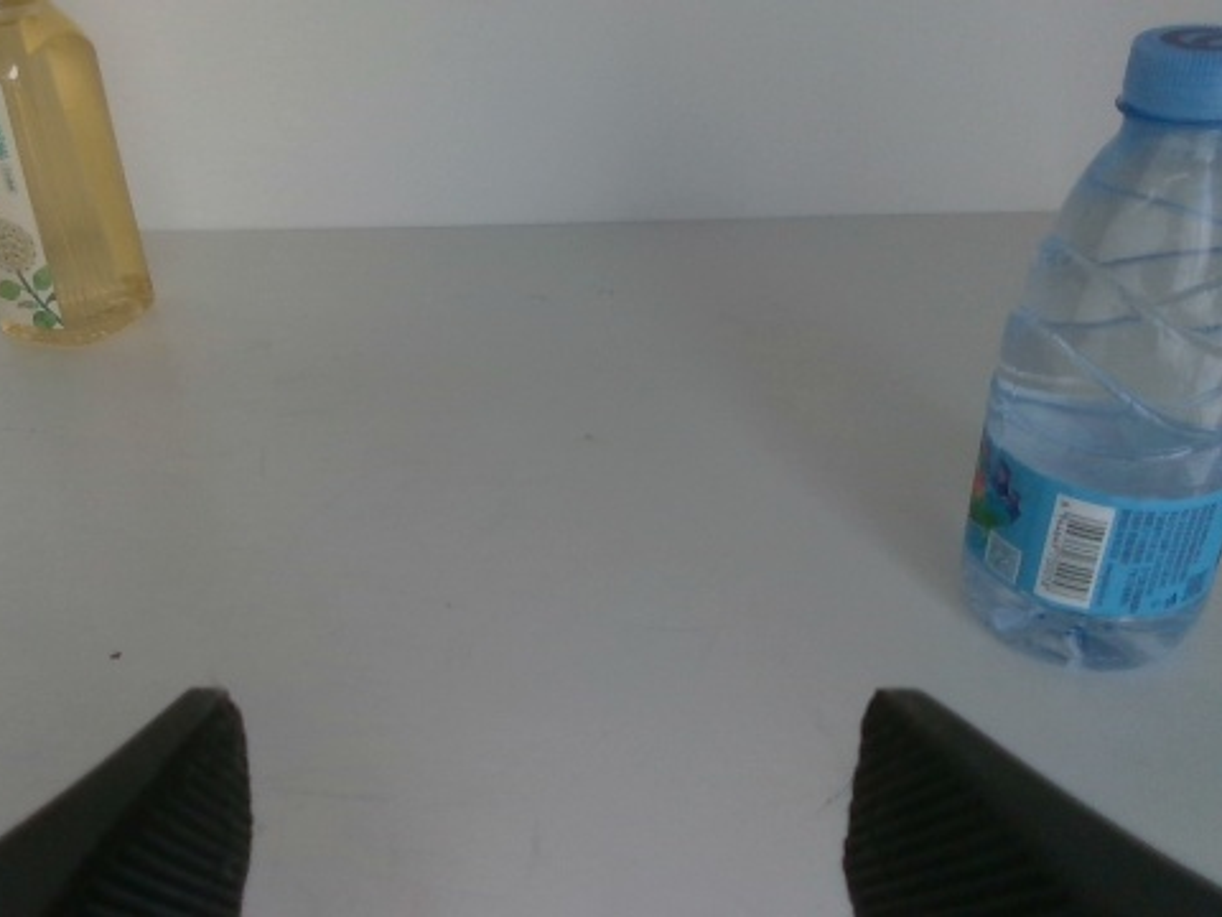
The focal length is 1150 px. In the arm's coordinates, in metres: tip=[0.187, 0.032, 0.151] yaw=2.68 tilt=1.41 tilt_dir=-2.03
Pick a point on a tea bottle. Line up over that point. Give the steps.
Tea bottle: pixel (31, 169)
Spot straight below the gripper: below the picture
Offset right in the picture ~ -0.204 m
Offset up in the picture ~ 0.396 m
Picture right, in the arm's axes = (cos(yaw), sin(yaw)) = (cos(2.68), sin(2.68)) = (-0.895, 0.445)
Picture up, in the arm's axes = (-sin(yaw), cos(yaw)) = (-0.445, -0.895)
Move = offset right * picture right + offset up * picture up = -0.204 * (-0.895, 0.445) + 0.396 * (-0.445, -0.895) = (0.006, -0.445) m
Goal = tip + move = (0.187, 0.032) + (0.006, -0.445) = (0.193, -0.413) m
Distance to move = sqrt(0.006**2 + (-0.445)**2) = 0.445 m
Lined up before the move (within 0.02 m)? 0.445 >= 0.02, so no
